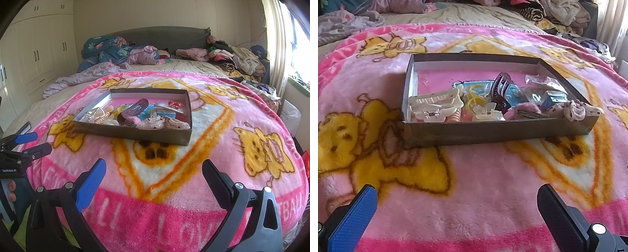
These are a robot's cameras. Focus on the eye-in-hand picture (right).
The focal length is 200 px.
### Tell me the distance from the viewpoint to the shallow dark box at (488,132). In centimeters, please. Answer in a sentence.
From where the picture was taken, the shallow dark box at (488,132) is about 24.1cm away.

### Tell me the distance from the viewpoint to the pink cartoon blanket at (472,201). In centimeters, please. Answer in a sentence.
From where the picture was taken, the pink cartoon blanket at (472,201) is about 19.9cm away.

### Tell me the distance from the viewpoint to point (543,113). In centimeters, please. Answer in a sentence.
From where the picture was taken, point (543,113) is about 27.2cm away.

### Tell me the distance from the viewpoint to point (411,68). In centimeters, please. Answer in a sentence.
From where the picture was taken, point (411,68) is about 34.9cm away.

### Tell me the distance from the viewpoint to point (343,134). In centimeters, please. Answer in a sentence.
From where the picture was taken, point (343,134) is about 23.1cm away.

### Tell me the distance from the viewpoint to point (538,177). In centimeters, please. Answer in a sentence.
From where the picture was taken, point (538,177) is about 23.0cm away.

